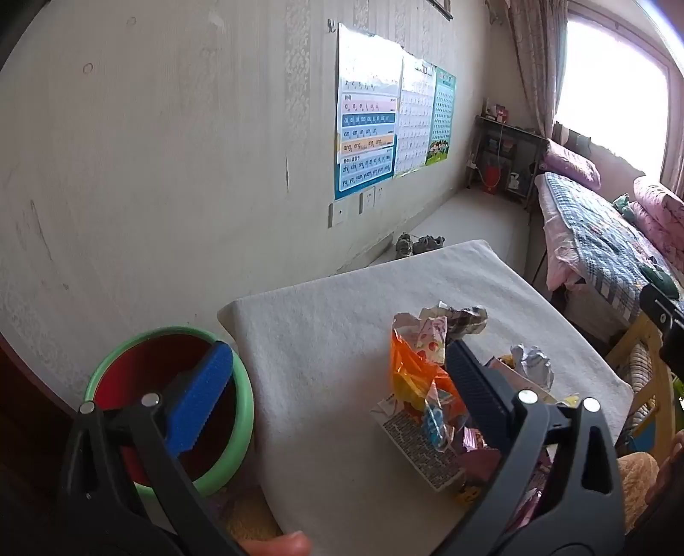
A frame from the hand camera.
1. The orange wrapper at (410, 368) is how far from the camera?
23 cm
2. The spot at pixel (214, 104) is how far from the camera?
41 cm
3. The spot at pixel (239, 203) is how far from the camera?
58 cm
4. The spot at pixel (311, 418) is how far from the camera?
26 cm
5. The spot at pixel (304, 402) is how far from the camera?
28 cm
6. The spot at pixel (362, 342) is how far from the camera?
35 cm
